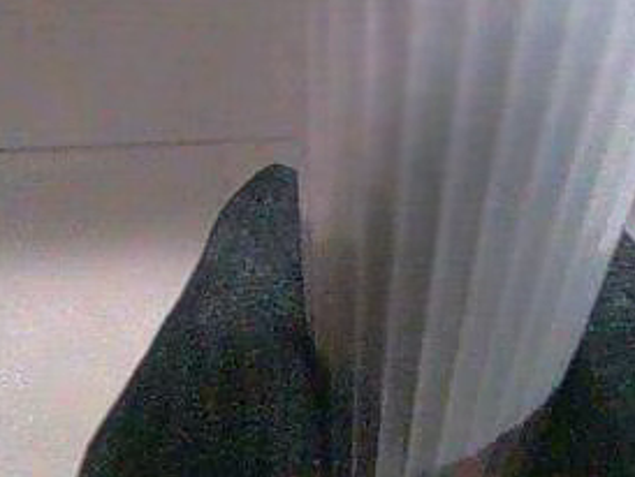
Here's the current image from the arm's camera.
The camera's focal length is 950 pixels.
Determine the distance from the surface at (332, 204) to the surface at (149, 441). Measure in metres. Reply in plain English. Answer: Looks like 0.020 m.
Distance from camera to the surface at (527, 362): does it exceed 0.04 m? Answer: yes
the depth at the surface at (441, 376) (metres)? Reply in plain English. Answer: Around 0.064 m.
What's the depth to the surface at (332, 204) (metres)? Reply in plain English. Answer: Close to 0.059 m.
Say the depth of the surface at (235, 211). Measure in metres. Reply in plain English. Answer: The camera is 0.080 m from the surface at (235, 211).
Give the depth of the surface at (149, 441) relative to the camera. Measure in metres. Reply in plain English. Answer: Looks like 0.063 m.
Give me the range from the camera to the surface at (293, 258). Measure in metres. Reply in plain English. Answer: I'd say 0.075 m.
